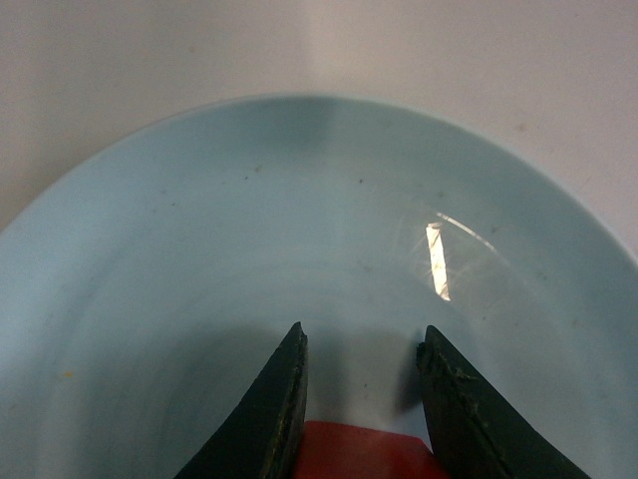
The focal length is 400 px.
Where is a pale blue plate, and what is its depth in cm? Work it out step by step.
Position in the image: (200, 250)
Edges: (318, 98), (318, 419)
Size in the image = 419 - 98 = 321 px
Physical size ≈ 8.4 cm
Distance from the camera = focal length × physical size / size in the image = 400 × 8.4 / 321 = 10.5 cm
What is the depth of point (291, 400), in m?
0.075
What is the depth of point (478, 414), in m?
0.069
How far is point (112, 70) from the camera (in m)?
0.137
